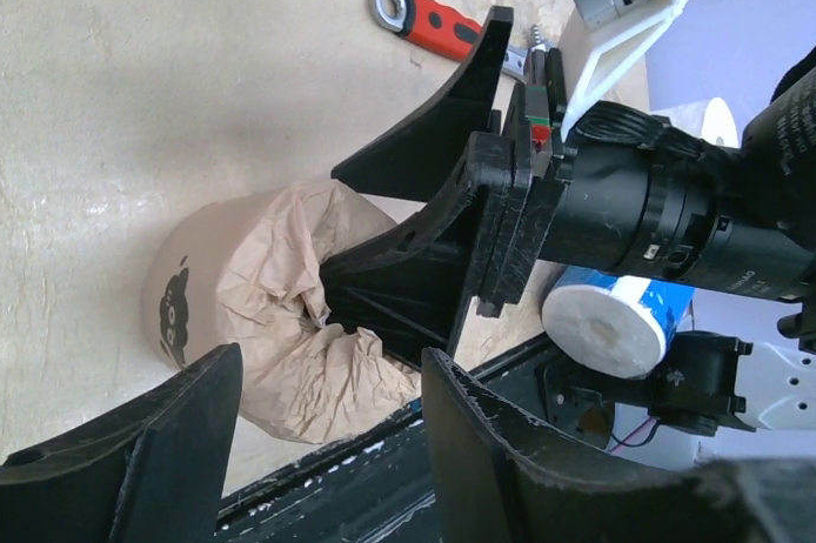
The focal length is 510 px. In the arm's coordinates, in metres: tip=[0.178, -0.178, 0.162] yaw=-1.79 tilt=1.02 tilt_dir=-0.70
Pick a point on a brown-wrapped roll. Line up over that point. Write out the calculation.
Brown-wrapped roll: pixel (227, 279)
Going straight down, the gripper lands at: (259, 338)
Gap right in the picture: about -0.012 m
Gap up in the picture: about 0.021 m
Picture right, in the arm's axes = (cos(yaw), sin(yaw)) = (cos(-1.79), sin(-1.79)) = (-0.217, -0.976)
Picture up, in the arm's axes = (-sin(yaw), cos(yaw)) = (0.976, -0.217)
Move = gap right * picture right + gap up * picture up = -0.012 * (-0.217, -0.976) + 0.021 * (0.976, -0.217) = (0.023, 0.007) m
New position = tip + move = (0.178, -0.178) + (0.023, 0.007) = (0.201, -0.171) m
Distance to move = sqrt(0.023^2 + 0.007^2) = 0.024 m
Lined up already (within 0.02 m)? 0.024 >= 0.02, so no
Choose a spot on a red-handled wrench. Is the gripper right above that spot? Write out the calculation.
Red-handled wrench: pixel (433, 20)
Going straight down, the gripper lands at: (259, 338)
Gap right in the picture: about 0.192 m
Gap up in the picture: about 0.219 m
Picture right, in the arm's axes = (cos(yaw), sin(yaw)) = (cos(-1.79), sin(-1.79)) = (-0.217, -0.976)
Picture up, in the arm's axes = (-sin(yaw), cos(yaw)) = (0.976, -0.217)
Move = gap right * picture right + gap up * picture up = 0.192 * (-0.217, -0.976) + 0.219 * (0.976, -0.217) = (0.172, -0.235) m
New position = tip + move = (0.178, -0.178) + (0.172, -0.235) = (0.350, -0.413) m
Distance to move = sqrt(0.172^2 + (-0.235)^2) = 0.291 m
Lined up (within 0.02 m)? 0.291 >= 0.02, so no
